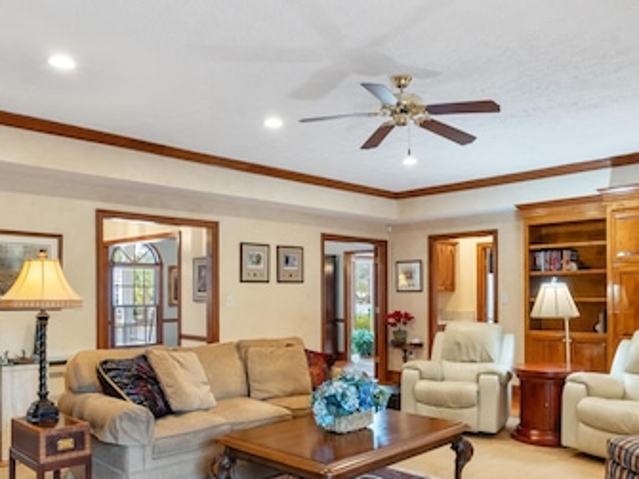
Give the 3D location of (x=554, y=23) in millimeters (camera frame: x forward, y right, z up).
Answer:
(2995, 1152, 1041)

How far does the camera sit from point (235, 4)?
2.80 meters

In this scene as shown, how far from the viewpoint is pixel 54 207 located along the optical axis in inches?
202

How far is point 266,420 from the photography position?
12.2 feet

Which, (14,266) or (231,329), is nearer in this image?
(14,266)

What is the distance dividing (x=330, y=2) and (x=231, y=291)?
4.07 meters

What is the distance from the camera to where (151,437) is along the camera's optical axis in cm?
321

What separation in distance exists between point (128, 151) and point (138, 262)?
3.99 metres

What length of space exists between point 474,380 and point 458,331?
62cm

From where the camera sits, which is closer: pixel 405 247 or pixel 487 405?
pixel 487 405

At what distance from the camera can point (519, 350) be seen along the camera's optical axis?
6688 mm

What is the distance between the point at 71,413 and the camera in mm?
3527

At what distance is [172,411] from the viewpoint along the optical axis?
144 inches

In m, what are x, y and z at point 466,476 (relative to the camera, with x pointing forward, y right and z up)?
(3.82, 1.00, -1.62)

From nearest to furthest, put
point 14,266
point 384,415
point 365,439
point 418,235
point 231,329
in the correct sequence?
point 365,439 → point 384,415 → point 14,266 → point 231,329 → point 418,235

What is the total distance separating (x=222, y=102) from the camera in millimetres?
4111

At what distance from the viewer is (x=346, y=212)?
7003mm

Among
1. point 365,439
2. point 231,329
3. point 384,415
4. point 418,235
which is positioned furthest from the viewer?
point 418,235

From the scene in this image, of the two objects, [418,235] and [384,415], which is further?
[418,235]

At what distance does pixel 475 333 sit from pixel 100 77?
3.78 meters

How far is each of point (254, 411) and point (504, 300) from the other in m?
4.13

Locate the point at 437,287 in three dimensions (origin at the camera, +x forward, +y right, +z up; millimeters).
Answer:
(7943, 1618, -674)

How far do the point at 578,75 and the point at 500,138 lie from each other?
1347mm
